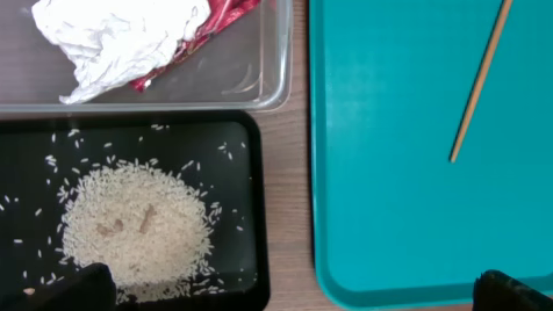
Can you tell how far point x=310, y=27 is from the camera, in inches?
13.8
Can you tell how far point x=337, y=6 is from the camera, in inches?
14.2
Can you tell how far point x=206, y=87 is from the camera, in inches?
14.1
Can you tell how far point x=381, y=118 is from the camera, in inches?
14.6
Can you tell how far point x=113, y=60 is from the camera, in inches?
11.4
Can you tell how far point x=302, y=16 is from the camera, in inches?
14.2
